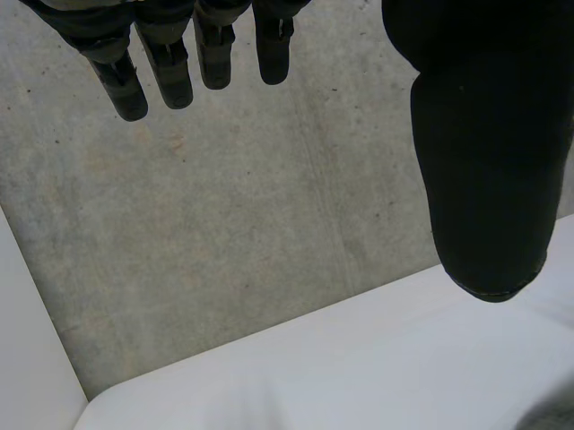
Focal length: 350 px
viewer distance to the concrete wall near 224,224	27.3 in
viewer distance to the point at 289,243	28.4 in
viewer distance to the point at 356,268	29.8 in
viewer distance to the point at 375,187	29.2 in
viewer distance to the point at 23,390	20.5 in
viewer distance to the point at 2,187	24.0 in
